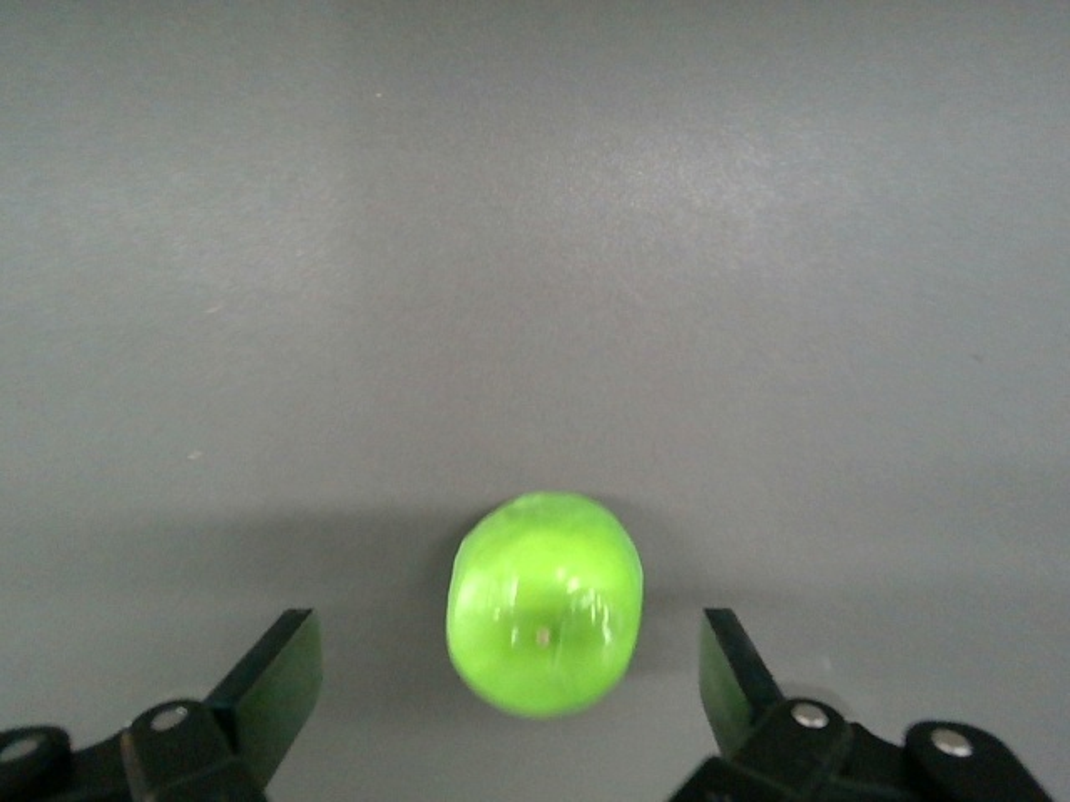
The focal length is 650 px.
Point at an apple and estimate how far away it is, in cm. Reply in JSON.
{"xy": [544, 610], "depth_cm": 19.9}
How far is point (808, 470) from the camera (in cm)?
27.3
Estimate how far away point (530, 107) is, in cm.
26.7
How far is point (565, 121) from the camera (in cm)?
26.7
